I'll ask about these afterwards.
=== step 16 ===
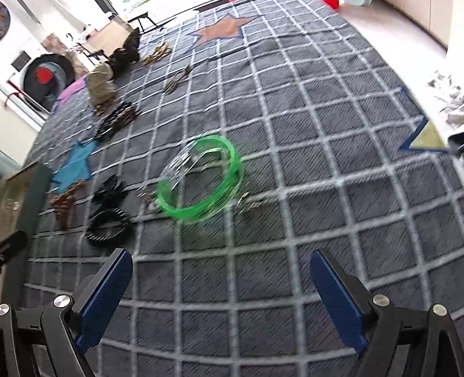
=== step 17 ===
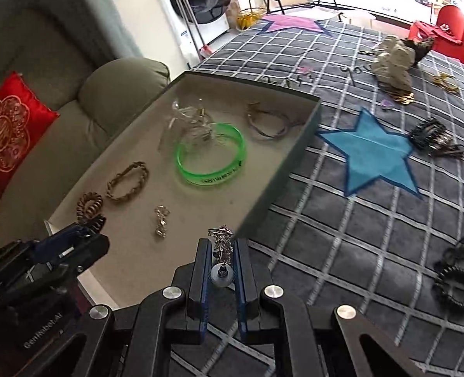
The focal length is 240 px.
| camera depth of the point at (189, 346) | 6 inches |
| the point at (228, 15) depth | 67 inches |
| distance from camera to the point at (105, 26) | 26 inches |
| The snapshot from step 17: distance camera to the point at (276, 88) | 10 inches |
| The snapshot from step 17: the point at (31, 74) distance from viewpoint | 26 inches |
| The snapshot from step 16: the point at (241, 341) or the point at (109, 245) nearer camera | The point at (241, 341) |
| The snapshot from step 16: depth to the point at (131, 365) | 6 inches |
